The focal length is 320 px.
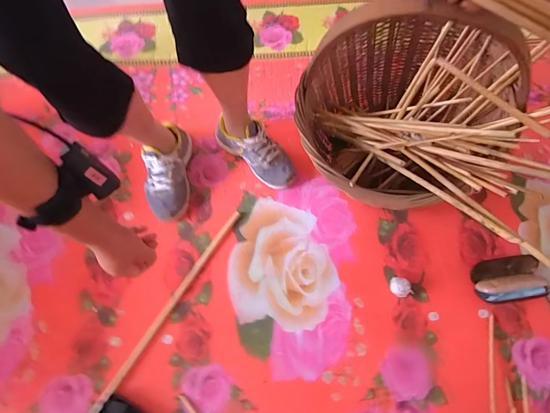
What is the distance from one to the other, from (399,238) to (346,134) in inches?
11.16

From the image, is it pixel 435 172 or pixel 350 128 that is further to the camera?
pixel 350 128

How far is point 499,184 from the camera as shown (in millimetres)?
494

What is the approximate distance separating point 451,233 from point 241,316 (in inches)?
21.18

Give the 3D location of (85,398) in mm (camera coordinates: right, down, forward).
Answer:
(-379, 387, 671)

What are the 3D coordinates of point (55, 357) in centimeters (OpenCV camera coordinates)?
(-45.1, 31.3, 69.2)

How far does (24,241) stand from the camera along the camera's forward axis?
0.760m

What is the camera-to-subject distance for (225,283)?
2.419ft

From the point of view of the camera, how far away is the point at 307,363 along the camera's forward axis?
67.1 cm

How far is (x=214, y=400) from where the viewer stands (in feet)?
2.136

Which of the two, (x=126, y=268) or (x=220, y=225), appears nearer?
(x=126, y=268)

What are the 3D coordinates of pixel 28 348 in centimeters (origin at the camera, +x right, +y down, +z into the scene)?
(-51.1, 29.7, 70.2)

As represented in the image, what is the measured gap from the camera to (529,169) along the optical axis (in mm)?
471

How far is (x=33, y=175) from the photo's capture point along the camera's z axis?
0.350m

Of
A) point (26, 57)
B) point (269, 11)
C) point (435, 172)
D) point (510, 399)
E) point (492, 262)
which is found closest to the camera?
point (26, 57)

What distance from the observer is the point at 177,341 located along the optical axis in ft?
2.282

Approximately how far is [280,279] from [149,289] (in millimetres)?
295

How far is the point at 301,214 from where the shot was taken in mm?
784

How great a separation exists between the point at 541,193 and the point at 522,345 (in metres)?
0.378

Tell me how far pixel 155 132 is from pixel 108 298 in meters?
0.381

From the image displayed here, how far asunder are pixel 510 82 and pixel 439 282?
0.457 meters

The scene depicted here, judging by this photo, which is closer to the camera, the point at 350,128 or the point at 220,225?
the point at 350,128

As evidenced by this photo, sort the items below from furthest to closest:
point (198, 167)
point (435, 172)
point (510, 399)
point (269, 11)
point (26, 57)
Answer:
point (269, 11) > point (198, 167) > point (510, 399) > point (435, 172) > point (26, 57)
